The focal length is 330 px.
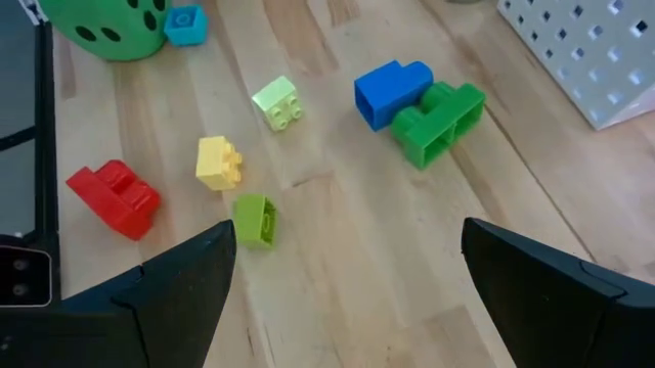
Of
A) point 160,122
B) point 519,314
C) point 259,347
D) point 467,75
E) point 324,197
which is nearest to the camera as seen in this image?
point 519,314

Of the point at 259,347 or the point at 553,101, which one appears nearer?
the point at 259,347

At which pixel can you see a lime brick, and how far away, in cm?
(276, 103), 25.7 cm

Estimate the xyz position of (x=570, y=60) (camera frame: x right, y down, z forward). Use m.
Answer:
(0.180, -0.089, 0.243)

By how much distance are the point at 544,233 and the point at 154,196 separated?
0.285 m

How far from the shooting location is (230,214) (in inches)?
10.26

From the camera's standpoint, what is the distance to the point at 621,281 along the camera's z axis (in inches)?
2.53

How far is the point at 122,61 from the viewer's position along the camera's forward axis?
1.117 feet

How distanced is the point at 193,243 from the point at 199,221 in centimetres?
18.9

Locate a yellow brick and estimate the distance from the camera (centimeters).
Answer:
[218,163], 24.4 centimeters

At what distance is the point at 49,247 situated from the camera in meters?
0.268

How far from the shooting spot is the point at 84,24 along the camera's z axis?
0.970ft

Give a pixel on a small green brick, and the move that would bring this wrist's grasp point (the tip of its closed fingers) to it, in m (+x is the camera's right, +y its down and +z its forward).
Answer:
[256, 220], offset (-0.057, 0.007, 0.114)

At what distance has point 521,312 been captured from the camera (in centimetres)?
8.1

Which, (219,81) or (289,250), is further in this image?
(219,81)

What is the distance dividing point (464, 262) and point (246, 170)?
178 millimetres

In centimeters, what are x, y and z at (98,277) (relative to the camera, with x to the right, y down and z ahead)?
(-17.6, 7.4, 25.5)

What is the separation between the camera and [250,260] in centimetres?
24.5

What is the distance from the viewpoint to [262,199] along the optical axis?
0.228m

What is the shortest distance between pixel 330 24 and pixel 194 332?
31.0 centimetres
